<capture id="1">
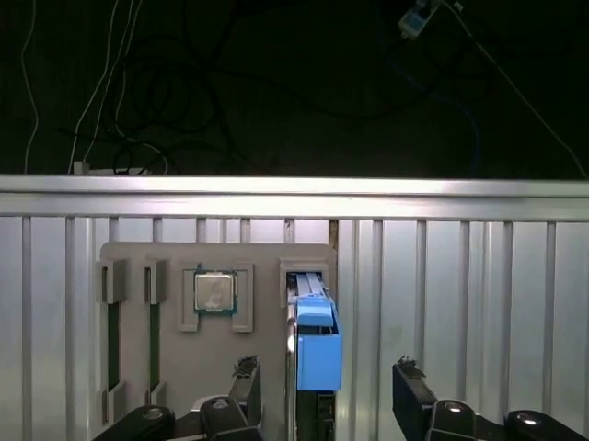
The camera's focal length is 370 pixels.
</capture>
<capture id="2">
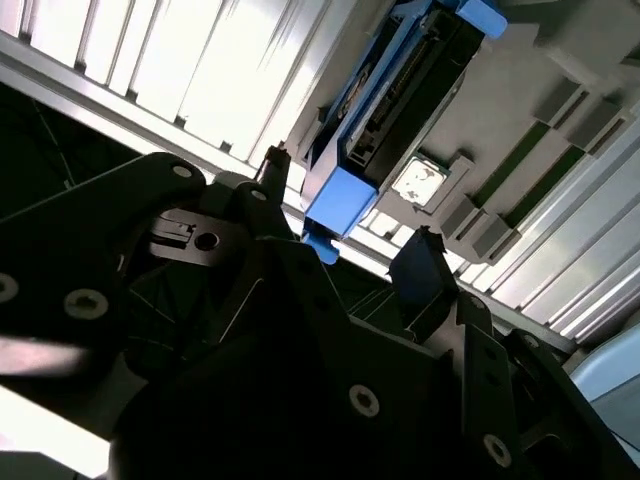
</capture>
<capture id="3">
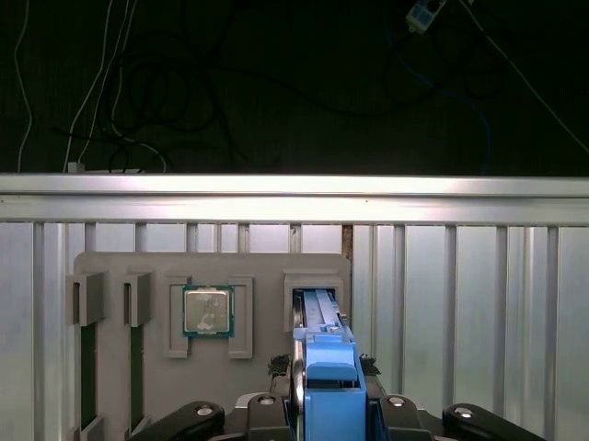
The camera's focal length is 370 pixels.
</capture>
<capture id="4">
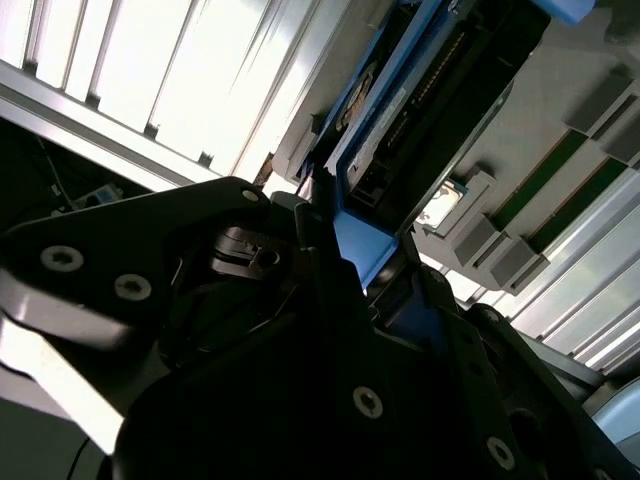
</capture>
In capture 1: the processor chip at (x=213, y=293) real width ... 3.5 cm
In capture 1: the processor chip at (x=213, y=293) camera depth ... 30.8 cm
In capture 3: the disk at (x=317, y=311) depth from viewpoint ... 18.9 cm
